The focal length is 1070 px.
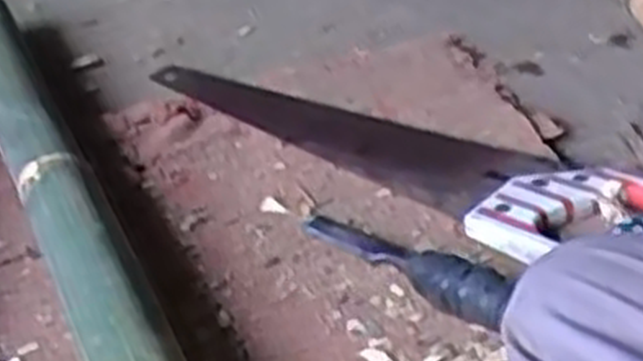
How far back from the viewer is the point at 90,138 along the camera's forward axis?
2.922 feet

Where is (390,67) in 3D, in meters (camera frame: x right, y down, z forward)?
(0.061, -0.100, 0.941)

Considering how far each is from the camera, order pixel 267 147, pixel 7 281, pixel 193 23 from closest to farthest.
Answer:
pixel 7 281 < pixel 267 147 < pixel 193 23

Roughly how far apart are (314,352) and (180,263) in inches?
5.24

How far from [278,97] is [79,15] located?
32.5 cm

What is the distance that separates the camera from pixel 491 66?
0.926 metres

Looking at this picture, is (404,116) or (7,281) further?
(404,116)

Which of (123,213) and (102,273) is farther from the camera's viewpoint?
(123,213)

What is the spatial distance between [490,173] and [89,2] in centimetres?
56.2

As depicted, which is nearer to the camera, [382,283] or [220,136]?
[382,283]

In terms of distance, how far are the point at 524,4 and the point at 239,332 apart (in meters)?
0.481

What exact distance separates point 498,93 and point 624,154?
12.1 centimetres

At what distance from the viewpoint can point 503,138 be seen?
826 millimetres

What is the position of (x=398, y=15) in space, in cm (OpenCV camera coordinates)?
(7.4, -15.8, 102.2)

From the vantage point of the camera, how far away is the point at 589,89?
88.7cm

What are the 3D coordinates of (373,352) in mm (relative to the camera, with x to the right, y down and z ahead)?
(33, 109, 675)

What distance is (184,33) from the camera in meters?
1.053

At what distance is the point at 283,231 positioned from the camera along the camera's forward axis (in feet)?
2.550

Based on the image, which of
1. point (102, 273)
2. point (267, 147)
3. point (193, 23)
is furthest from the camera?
point (193, 23)

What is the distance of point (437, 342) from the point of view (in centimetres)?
67.6

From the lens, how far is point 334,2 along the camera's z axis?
1.047 m

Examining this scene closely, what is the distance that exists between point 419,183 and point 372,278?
9.8cm

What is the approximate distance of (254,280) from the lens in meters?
0.742
